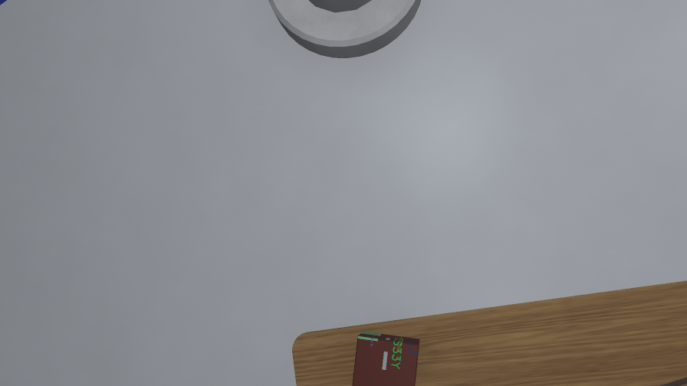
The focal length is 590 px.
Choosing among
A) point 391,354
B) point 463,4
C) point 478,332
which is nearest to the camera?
point 391,354

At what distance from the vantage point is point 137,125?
0.550 meters

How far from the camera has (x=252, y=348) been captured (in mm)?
508

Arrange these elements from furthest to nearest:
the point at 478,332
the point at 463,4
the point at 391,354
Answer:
1. the point at 463,4
2. the point at 478,332
3. the point at 391,354

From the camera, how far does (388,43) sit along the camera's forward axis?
20.53 inches

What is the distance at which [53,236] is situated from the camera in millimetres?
547

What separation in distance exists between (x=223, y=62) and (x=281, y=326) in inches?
9.74

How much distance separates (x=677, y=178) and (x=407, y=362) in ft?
0.872

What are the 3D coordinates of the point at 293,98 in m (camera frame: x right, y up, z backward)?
(-0.046, 0.086, -0.533)

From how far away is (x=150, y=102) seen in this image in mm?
552

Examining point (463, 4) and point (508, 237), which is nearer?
point (508, 237)

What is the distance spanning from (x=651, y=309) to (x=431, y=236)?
18.2 centimetres

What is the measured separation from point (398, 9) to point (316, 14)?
0.230 ft

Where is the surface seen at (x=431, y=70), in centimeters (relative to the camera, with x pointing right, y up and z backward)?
(7.8, 10.8, -51.9)

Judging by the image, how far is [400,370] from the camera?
17.66 inches

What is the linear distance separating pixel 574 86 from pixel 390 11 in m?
0.169

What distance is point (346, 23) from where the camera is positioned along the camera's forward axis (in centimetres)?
49.9

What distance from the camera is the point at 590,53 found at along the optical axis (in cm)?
50.2

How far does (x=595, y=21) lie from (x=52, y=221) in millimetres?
520

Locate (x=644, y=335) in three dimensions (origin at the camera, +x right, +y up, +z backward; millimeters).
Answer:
(238, -113, -466)

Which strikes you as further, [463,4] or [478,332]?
[463,4]

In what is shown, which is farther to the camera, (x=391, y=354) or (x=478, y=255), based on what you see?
(x=478, y=255)

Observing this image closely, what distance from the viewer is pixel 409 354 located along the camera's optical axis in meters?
0.449
